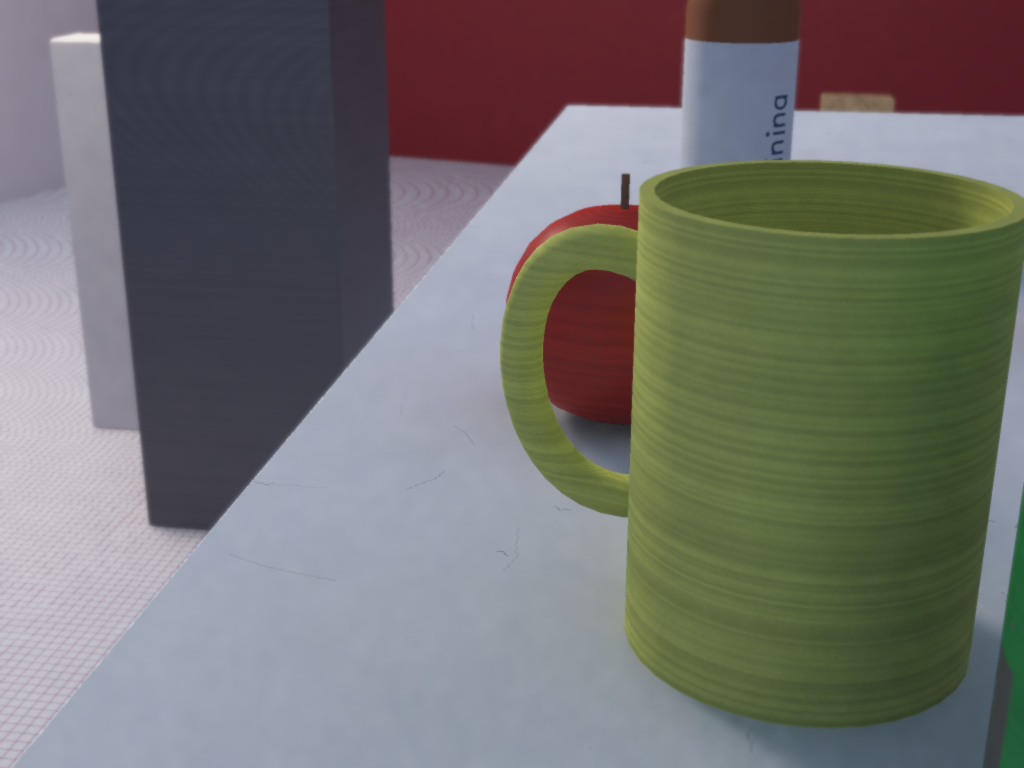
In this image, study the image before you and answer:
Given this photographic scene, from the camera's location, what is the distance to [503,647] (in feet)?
0.93

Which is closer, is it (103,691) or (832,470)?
(832,470)

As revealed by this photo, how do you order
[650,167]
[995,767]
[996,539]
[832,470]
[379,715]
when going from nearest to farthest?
[995,767], [832,470], [379,715], [996,539], [650,167]

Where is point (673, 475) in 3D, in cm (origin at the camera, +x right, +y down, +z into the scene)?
(3.1, 1.8, 25.6)

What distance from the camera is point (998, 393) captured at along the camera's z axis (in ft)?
0.82

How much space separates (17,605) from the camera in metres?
1.58

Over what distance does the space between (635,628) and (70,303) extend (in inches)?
105.45

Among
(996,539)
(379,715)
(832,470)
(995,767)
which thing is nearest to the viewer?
(995,767)

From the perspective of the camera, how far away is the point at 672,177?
0.904 feet

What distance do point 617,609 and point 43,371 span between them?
224.4 cm

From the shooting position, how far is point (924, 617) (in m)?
0.25

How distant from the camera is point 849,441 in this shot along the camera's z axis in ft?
0.78

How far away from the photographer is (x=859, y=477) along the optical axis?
0.782ft

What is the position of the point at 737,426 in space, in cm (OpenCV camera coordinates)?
(4.1, 0.8, 24.2)

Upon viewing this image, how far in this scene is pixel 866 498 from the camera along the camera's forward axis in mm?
240

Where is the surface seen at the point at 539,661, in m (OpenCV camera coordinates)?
(0.006, 0.058, 0.279)

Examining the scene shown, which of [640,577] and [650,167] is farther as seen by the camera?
[650,167]

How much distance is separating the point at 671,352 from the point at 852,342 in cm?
3.5

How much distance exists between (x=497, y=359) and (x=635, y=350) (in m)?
0.20

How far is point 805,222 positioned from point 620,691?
110mm

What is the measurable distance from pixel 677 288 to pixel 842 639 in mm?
73

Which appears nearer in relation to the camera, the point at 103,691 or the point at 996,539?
the point at 103,691

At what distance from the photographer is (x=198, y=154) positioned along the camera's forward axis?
5.215 feet
